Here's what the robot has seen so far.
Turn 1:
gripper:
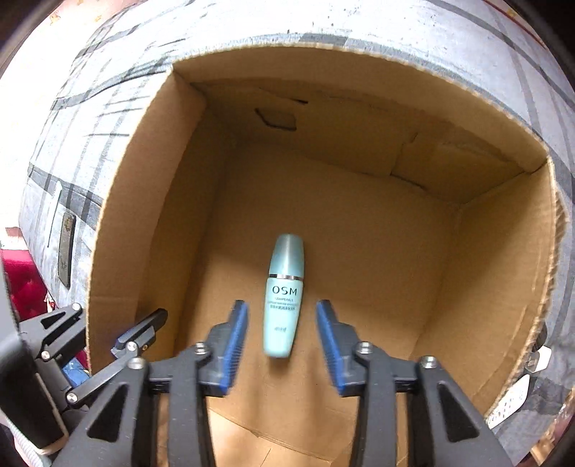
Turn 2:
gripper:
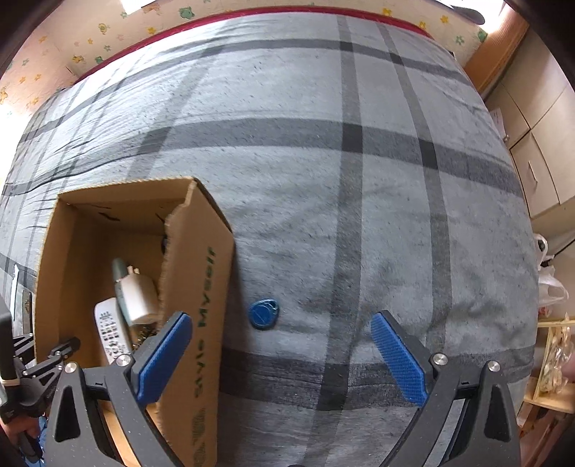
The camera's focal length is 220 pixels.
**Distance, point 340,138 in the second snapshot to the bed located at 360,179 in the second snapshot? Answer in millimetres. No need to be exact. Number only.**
66

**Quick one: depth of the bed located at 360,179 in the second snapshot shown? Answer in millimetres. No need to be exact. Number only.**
240

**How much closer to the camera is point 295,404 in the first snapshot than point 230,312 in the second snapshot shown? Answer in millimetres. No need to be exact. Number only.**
47

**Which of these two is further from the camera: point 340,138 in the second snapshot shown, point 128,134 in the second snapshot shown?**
point 128,134 in the second snapshot shown

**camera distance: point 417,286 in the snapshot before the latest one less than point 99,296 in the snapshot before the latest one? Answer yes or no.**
no

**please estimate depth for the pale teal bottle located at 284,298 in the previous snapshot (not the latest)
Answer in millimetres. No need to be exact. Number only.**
152

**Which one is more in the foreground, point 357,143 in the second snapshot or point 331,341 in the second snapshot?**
point 331,341 in the second snapshot

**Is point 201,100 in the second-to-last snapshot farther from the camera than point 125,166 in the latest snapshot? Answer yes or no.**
no

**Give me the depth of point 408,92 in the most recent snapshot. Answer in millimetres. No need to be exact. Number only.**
275

